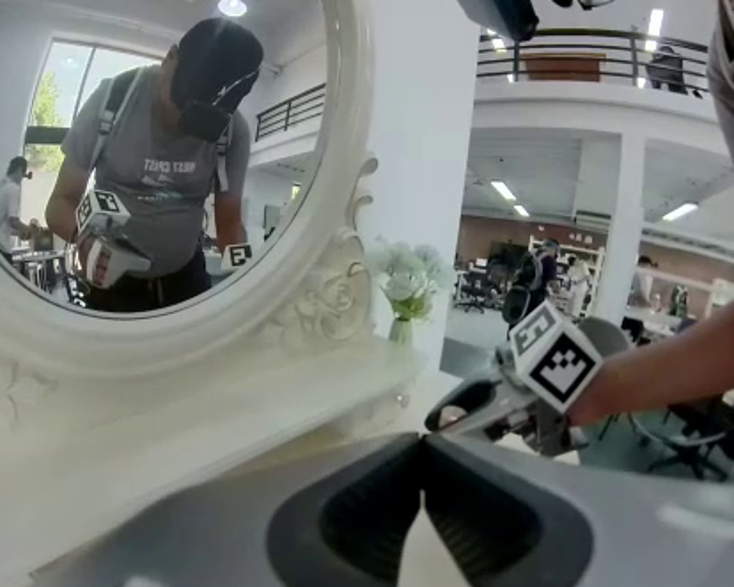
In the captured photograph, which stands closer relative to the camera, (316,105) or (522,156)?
(316,105)

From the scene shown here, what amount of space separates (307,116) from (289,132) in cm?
3.7

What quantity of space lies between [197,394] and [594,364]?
0.44 meters

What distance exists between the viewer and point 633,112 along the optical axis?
4.928 ft

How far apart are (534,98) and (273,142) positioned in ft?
10.10

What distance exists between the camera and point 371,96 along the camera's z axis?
378 millimetres

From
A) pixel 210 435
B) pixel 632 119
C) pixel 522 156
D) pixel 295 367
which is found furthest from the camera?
pixel 522 156

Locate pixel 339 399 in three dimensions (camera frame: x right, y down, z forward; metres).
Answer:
(-0.040, 0.144, 0.352)

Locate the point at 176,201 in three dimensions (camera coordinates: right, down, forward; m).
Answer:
(-0.211, -0.101, 0.264)

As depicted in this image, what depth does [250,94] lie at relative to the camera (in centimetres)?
27.9

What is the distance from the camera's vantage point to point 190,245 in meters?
0.29

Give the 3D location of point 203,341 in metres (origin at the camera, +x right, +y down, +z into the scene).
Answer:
(-0.193, 0.054, 0.294)

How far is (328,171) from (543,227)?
5.64 m

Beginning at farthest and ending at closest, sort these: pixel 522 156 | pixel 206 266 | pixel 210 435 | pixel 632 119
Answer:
pixel 522 156 > pixel 632 119 > pixel 206 266 > pixel 210 435

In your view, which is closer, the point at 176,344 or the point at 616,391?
the point at 616,391

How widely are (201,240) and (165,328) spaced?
107mm

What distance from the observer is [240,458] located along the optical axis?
0.804 feet

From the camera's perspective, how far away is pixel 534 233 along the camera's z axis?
15.391 ft

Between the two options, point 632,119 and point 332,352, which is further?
point 632,119

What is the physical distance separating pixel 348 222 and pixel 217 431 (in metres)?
0.33

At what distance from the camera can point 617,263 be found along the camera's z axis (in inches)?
70.72

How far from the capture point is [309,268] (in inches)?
15.04

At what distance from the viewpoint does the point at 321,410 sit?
329 mm
